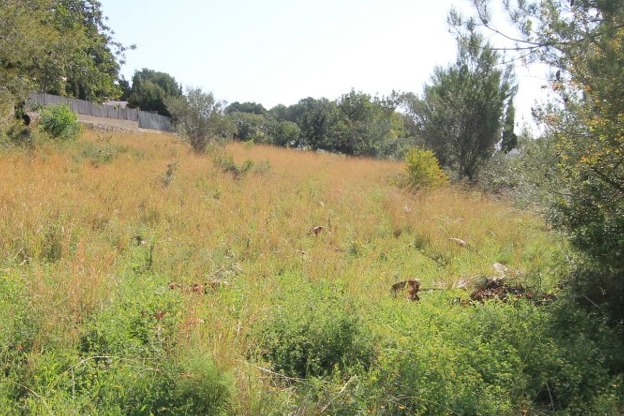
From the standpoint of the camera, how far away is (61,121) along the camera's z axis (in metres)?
15.2

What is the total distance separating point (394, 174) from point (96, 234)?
12.4m

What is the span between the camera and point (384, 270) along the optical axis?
573 cm

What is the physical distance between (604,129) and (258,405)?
11.7 ft

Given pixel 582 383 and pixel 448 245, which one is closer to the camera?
pixel 582 383

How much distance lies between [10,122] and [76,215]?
580cm

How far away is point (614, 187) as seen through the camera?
187 inches

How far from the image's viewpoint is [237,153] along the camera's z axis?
59.7ft

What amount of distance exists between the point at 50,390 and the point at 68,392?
9 cm

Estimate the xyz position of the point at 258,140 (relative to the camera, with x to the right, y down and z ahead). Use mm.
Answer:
(-3348, -4238, 34081)

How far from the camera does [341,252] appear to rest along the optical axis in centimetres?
640

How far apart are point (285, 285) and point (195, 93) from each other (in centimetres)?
1409

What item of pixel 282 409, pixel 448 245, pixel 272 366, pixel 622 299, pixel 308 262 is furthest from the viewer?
pixel 448 245

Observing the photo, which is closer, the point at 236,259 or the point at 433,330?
the point at 433,330

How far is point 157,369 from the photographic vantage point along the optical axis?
312 cm

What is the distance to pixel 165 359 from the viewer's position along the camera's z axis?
3210 mm

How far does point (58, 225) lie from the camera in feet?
17.8

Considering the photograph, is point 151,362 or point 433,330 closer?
point 151,362

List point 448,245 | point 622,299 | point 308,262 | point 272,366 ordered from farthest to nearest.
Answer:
point 448,245
point 308,262
point 622,299
point 272,366

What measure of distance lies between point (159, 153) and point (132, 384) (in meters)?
12.9

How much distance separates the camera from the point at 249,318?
12.3 feet

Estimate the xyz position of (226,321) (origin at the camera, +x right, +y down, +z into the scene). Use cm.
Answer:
(-60, 80, 369)

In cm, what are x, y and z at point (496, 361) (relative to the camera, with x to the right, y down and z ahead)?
(120, 100, 338)
